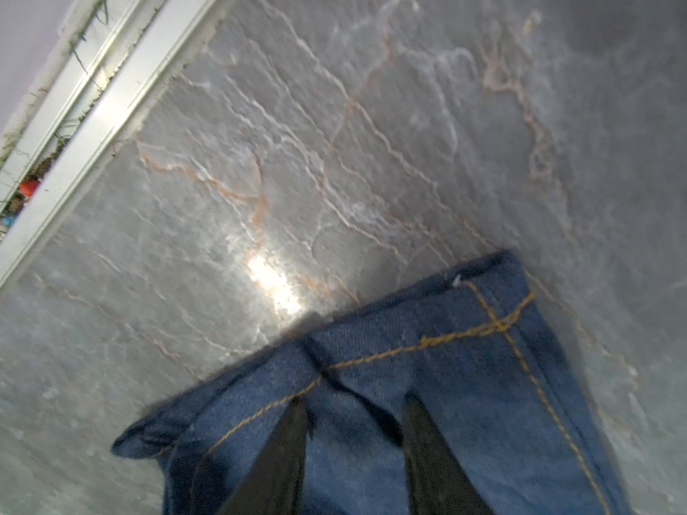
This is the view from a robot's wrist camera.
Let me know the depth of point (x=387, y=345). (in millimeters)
94 mm
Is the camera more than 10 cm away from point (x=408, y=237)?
no
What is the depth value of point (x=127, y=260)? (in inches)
4.0 in
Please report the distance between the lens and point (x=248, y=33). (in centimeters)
7.4 cm
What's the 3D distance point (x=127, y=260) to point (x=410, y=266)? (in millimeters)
96 mm
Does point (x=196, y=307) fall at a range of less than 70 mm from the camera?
no
